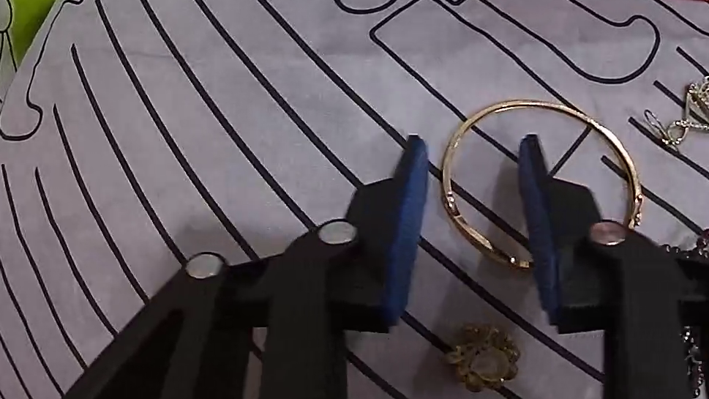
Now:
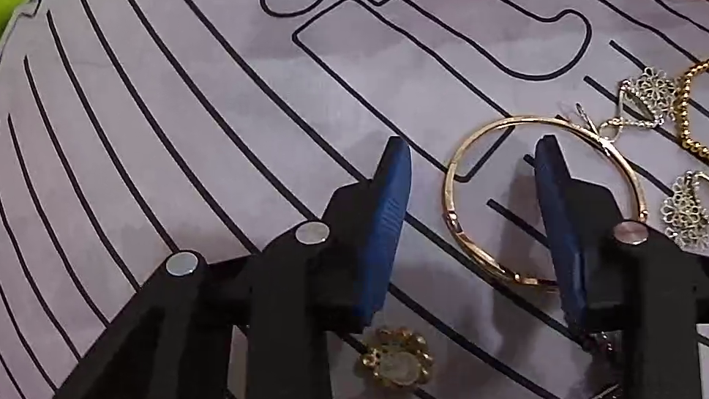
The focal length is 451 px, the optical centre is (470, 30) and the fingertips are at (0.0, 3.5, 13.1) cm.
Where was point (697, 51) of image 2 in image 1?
out of view
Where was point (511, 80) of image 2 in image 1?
[587, 83]
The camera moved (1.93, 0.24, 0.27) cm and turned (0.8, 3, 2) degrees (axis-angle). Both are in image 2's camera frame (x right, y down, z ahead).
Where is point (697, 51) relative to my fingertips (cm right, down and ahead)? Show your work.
In image 1: out of view, so can't triangulate
Depth by eye ≈ 16.5 cm
Right of the camera ≈ 9.1 cm
Down from the camera ≈ 0.9 cm
From the fingertips = (right, down, depth) − fingertips = (9.1, 0.9, 16.5) − (0.0, 3.5, 13.1) = (9.1, -2.6, 3.4) cm
Between the fingers? no
